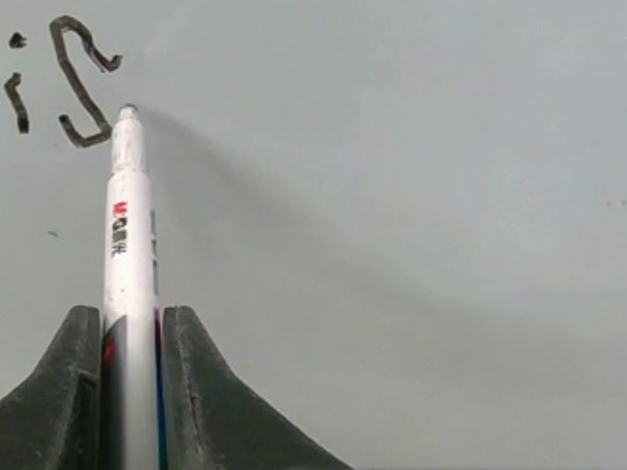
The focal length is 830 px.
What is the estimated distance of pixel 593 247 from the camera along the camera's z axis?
23.4cm

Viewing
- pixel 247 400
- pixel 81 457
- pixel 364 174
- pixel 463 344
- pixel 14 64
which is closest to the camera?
pixel 81 457

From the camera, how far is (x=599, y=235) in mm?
232

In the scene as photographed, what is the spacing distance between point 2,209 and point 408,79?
0.113 metres

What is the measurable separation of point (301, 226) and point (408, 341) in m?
0.051

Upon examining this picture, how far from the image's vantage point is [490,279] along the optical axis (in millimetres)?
239

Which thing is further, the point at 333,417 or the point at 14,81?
the point at 333,417

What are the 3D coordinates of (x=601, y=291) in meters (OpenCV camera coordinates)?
(0.075, 0.015, 0.243)

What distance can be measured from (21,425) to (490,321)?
0.592 feet

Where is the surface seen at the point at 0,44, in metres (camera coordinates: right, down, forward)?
(-0.076, -0.047, 0.194)

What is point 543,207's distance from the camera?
0.226 m

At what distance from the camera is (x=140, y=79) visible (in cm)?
20.1

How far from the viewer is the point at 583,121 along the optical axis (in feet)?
0.696

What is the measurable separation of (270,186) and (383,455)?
0.111 metres

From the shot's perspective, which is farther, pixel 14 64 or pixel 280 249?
pixel 280 249

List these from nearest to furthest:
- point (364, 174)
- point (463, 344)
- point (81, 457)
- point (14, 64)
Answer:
1. point (81, 457)
2. point (14, 64)
3. point (364, 174)
4. point (463, 344)

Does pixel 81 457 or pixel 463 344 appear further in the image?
pixel 463 344

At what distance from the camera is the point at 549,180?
0.221m

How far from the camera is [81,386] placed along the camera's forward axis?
0.322 feet

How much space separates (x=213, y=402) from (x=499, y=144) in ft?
0.450

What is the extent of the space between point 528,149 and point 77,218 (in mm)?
118

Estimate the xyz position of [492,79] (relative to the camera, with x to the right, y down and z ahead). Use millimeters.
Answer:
(40, -36, 205)

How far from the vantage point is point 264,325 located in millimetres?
248
